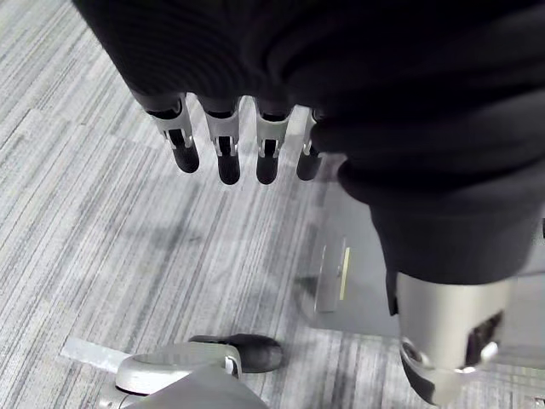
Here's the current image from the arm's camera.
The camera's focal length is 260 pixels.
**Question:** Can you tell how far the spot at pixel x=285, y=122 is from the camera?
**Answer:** ~129 mm

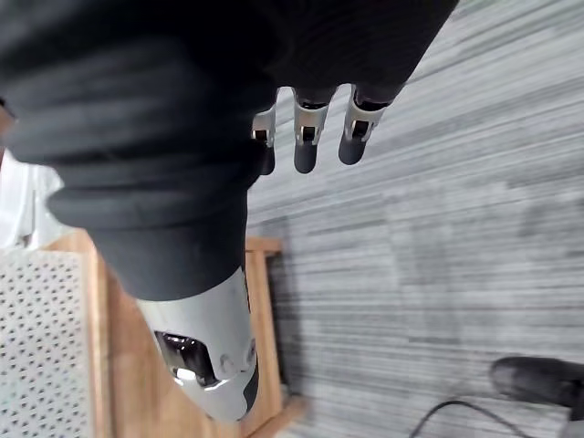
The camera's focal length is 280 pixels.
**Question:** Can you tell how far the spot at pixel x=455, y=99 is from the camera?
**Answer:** ~554 mm

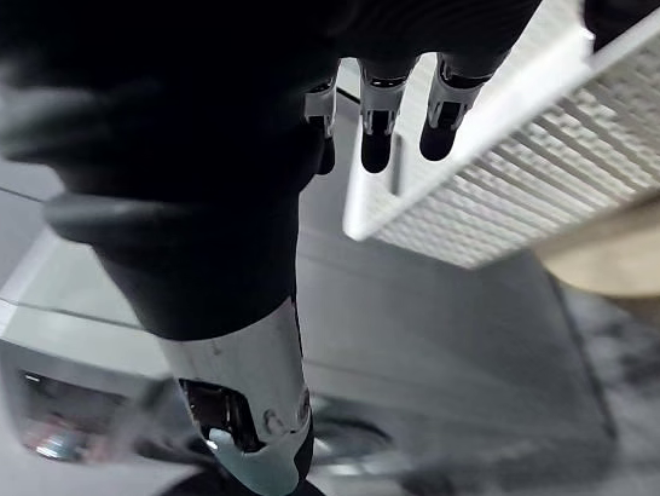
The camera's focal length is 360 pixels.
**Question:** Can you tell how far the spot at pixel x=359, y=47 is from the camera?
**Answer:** ~75 mm

